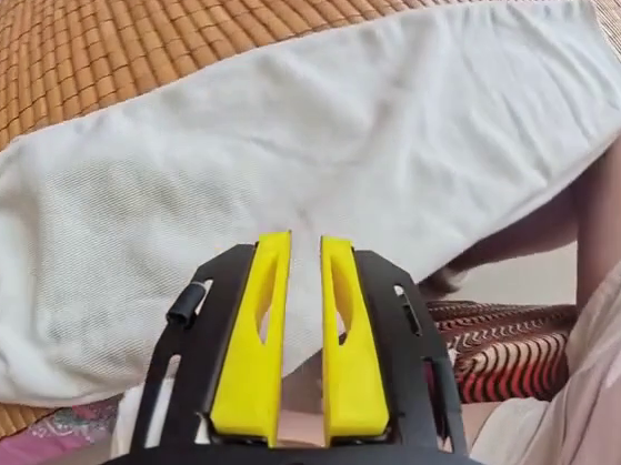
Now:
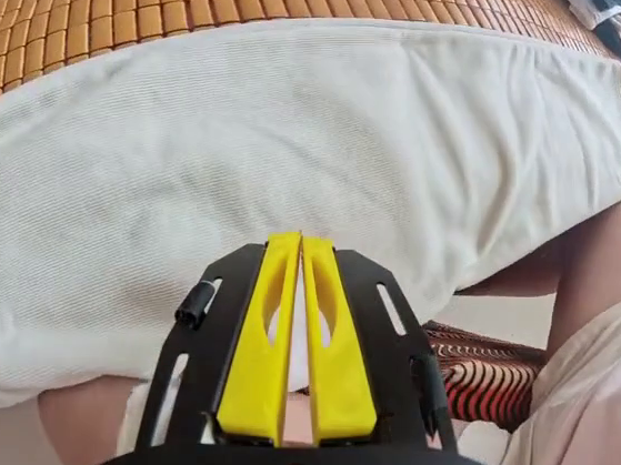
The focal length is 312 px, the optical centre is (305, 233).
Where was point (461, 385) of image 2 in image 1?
[487, 371]
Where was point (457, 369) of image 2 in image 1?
[481, 355]
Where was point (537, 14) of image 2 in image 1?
out of view
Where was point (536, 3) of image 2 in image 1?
out of view
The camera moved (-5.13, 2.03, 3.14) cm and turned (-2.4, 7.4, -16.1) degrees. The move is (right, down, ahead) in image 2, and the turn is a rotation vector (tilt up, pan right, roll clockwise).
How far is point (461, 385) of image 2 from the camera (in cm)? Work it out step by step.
Match in image 1: (487, 371)
Lens distortion: too large to triangulate
Depth by eye ≈ 28.6 cm
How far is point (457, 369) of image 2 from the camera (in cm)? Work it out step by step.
Match in image 1: (481, 355)
Lens distortion: too large to triangulate
Depth by eye ≈ 29.7 cm
